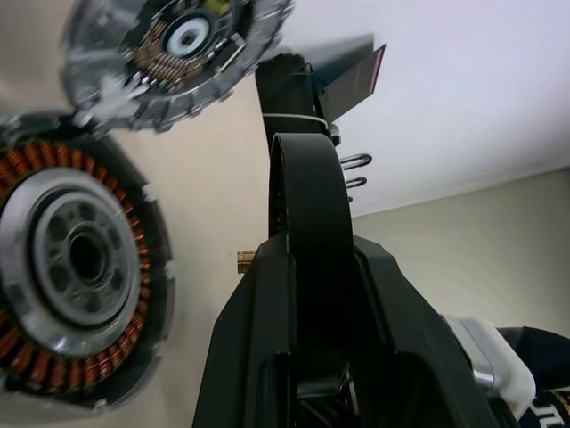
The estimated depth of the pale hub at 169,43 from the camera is 12 cm.
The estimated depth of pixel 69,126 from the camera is 11 cm.
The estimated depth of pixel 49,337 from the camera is 9 cm.
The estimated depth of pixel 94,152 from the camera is 13 cm.
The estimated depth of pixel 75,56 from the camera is 9 cm.
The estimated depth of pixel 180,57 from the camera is 13 cm.
